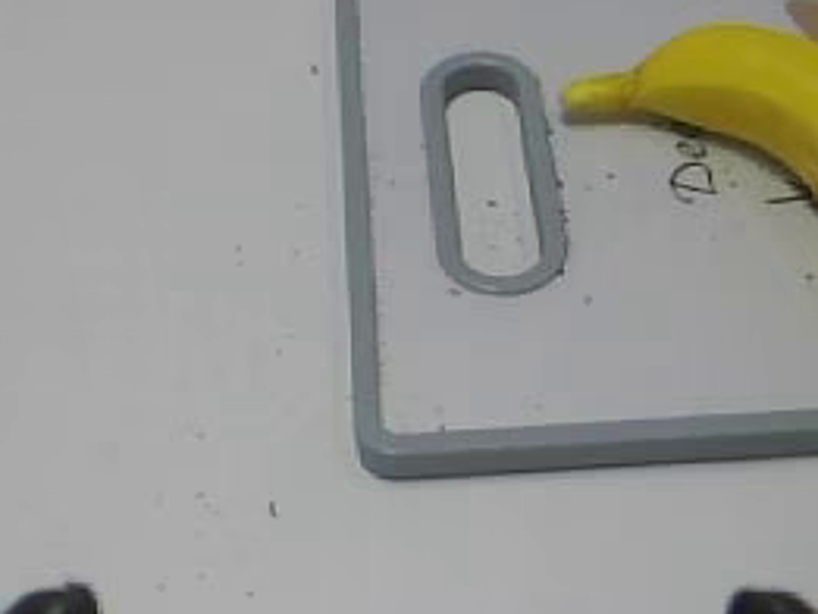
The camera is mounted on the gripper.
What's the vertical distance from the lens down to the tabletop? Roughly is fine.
It's 356 millimetres up.

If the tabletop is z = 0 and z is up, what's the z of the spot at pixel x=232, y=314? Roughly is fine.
It's 0 millimetres up.

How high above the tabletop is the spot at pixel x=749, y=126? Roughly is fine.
It's 19 millimetres up.

